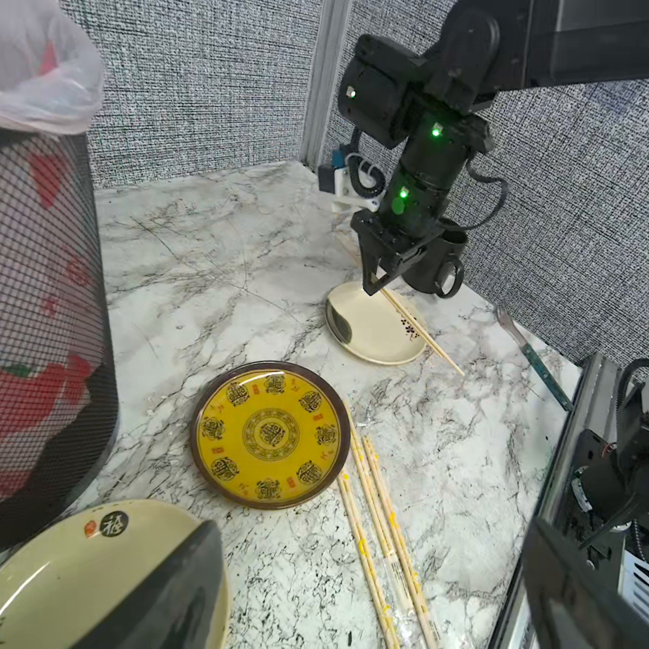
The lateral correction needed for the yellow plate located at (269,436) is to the left.
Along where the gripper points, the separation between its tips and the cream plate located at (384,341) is 366 mm.
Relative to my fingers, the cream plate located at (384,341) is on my right.
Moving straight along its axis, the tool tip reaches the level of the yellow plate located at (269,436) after 205 mm.
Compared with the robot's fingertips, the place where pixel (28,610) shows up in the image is lower.
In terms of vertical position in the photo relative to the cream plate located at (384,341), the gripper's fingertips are further down.
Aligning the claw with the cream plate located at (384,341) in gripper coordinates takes 26 mm to the right and 145 mm down.
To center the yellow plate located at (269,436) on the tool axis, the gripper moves 92 mm to the left and 154 mm down.
